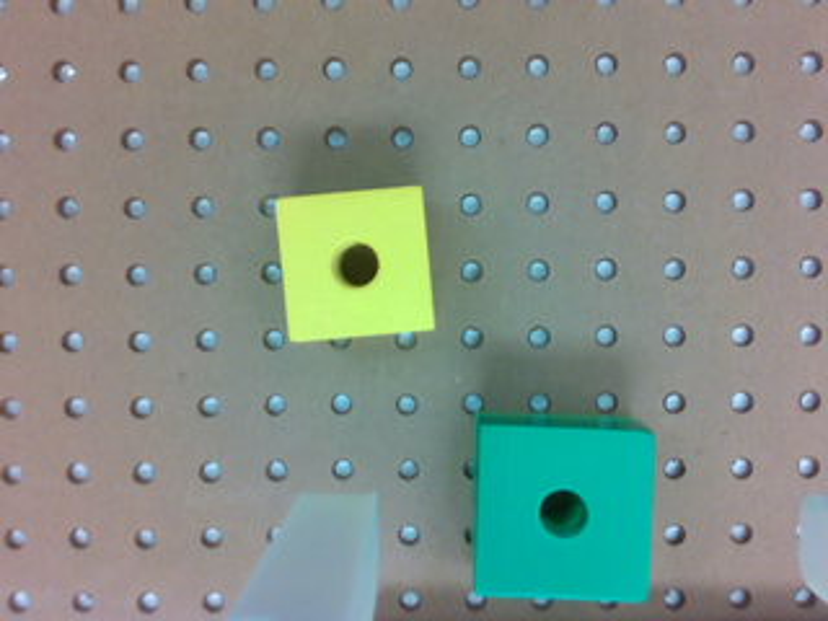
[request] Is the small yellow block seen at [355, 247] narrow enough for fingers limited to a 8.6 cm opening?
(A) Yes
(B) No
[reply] (A) Yes
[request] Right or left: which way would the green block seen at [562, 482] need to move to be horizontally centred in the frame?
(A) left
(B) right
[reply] (A) left
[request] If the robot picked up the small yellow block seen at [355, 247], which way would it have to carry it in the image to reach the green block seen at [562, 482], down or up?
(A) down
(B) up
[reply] (A) down
